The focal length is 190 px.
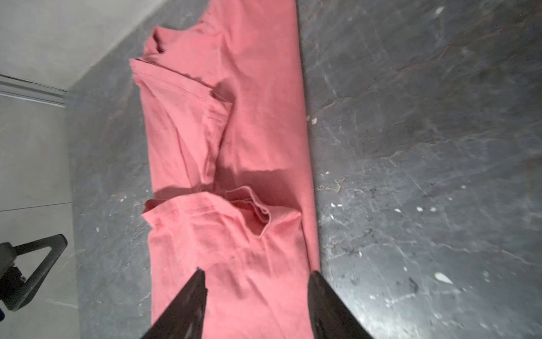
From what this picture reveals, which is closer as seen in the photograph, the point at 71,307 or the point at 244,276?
the point at 244,276

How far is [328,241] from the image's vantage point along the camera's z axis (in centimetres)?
18.4

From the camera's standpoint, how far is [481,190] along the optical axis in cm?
13.7

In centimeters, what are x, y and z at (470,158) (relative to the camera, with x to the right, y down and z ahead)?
(13.3, -0.7, 13.9)

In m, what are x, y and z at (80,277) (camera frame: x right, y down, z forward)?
(-0.469, 0.249, 0.444)

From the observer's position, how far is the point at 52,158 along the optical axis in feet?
1.632

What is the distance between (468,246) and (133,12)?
51.2cm

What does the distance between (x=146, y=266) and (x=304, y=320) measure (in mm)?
277

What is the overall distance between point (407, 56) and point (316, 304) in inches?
6.75

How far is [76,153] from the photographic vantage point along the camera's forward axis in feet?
1.442

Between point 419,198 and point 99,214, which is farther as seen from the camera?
point 99,214

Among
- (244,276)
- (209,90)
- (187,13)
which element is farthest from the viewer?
(187,13)

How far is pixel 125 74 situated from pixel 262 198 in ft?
1.115

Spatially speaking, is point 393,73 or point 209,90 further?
point 209,90

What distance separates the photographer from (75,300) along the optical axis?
51.1 cm

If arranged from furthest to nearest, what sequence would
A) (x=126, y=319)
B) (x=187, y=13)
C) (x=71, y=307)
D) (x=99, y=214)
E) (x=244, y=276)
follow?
(x=71, y=307)
(x=99, y=214)
(x=126, y=319)
(x=187, y=13)
(x=244, y=276)

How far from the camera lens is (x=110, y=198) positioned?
36.6cm

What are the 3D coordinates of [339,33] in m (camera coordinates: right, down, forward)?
(0.059, -0.111, 0.173)

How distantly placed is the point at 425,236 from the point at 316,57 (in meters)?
0.164

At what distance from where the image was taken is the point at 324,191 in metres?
0.183

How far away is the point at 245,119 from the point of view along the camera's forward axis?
21.5 centimetres

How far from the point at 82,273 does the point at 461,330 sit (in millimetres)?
673

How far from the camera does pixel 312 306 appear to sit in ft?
0.287
